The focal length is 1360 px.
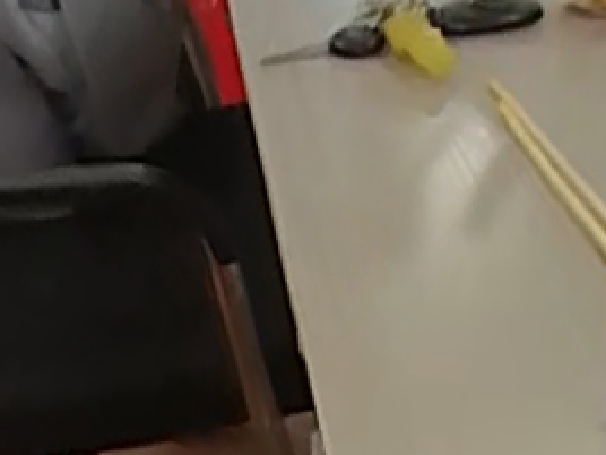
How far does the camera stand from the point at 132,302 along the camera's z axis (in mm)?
1027

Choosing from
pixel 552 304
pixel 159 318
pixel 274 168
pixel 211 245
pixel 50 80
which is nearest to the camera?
pixel 552 304

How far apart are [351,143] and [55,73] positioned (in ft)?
1.960

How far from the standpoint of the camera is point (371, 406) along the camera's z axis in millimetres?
638

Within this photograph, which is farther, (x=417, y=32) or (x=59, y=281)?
(x=59, y=281)

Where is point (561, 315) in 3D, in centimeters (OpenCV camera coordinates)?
(10.6, 3.6, 55.8)

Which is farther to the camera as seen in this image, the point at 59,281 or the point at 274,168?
the point at 59,281

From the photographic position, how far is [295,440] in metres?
1.022

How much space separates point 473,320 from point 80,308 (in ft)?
1.776

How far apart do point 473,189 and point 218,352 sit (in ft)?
1.535

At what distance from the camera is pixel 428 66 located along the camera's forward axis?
67.2 centimetres

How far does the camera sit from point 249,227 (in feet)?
2.892

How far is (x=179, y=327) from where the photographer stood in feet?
3.328

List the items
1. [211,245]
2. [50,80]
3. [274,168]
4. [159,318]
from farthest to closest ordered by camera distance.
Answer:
[50,80] > [159,318] > [211,245] > [274,168]

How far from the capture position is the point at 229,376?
1022 millimetres

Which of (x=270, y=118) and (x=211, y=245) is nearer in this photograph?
(x=270, y=118)

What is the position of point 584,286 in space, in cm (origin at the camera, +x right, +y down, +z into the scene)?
(11.2, 2.4, 54.2)

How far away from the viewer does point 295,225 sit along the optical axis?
24.33 inches

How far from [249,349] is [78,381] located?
0.641ft

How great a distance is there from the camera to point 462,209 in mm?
566

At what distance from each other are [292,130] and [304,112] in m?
0.015

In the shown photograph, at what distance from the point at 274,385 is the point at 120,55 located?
0.374 meters

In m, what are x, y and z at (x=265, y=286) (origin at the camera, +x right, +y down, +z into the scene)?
(-0.025, 0.040, 0.922)
